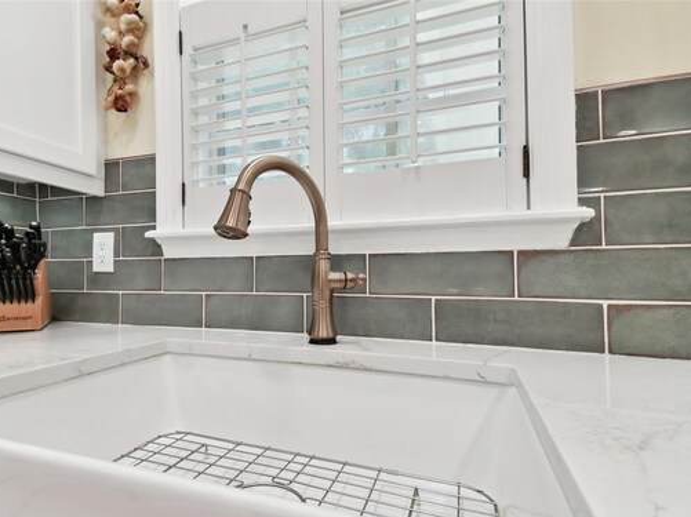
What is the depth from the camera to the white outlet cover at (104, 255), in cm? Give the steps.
Edge pixels: (103, 232), (102, 272)
Real size across the view: about 12.7 cm
Apparent size = sqrt((103 - 102)^2 + (272 - 232)^2) = 40 px
Focal length: about 410 px
Depth = focal length * real size / apparent size = 410 * 12.7 / 40 = 130.2 cm
